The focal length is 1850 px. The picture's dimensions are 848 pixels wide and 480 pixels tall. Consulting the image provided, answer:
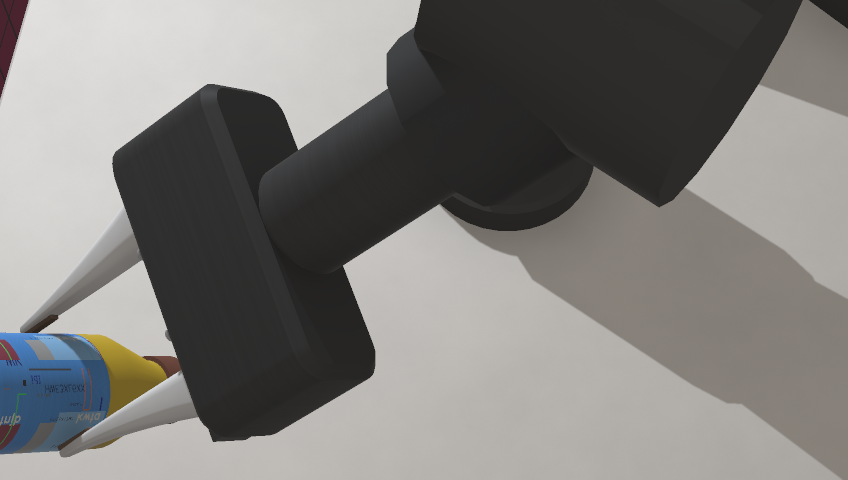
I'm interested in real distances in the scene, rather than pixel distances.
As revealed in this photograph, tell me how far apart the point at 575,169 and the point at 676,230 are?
8.0 cm

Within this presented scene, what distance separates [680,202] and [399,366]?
21.5 centimetres

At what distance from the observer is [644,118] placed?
0.569m

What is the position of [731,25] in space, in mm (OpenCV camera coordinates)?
(93, -65, 560)

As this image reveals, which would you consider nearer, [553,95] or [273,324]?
[553,95]

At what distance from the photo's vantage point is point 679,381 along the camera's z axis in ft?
3.779

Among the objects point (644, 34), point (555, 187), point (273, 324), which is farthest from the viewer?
point (555, 187)

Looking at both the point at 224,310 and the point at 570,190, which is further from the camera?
the point at 570,190

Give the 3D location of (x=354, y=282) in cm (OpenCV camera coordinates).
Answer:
(-4.4, 2.7, 117.7)

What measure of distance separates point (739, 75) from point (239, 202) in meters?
0.189

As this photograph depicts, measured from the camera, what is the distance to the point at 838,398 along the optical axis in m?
1.148

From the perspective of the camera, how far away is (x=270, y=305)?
65.6 cm

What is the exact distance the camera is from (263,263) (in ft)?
2.165

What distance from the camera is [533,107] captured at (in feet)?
1.950

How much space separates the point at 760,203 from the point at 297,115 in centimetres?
30.9

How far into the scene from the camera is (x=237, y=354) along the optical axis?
2.177 ft

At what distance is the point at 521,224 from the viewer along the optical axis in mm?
1180

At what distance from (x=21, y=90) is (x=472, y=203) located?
31.6 cm

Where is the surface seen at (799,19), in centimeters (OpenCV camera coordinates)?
(25.6, -15.0, 125.7)

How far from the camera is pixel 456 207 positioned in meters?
1.179

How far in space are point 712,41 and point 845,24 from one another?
2.383 feet

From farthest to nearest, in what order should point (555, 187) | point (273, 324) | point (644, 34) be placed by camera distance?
point (555, 187), point (273, 324), point (644, 34)

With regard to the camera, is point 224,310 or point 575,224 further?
point 575,224
